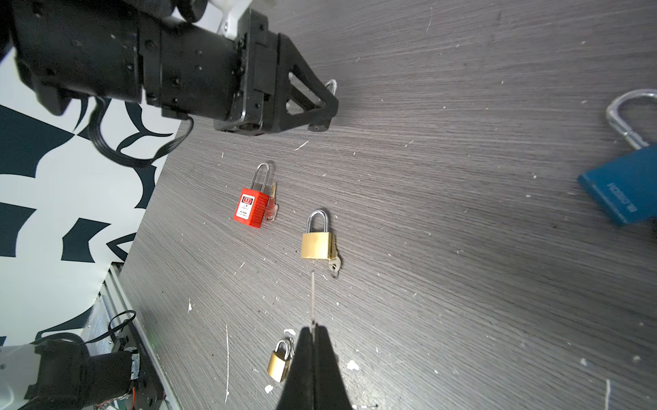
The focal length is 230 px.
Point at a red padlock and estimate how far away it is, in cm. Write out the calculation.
Pixel: (254, 200)
Edge pixels: (242, 189), (269, 198)
Size in pixels = sqrt((269 - 242)^2 + (198 - 189)^2) = 28 px
Real size: about 4.1 cm
Distance = focal length * real size / size in pixels = 230 * 4.1 / 28 = 33.7 cm
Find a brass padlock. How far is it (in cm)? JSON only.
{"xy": [279, 360], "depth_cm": 23.8}
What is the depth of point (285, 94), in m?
0.18
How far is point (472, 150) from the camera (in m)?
0.20
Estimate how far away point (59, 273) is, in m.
0.53
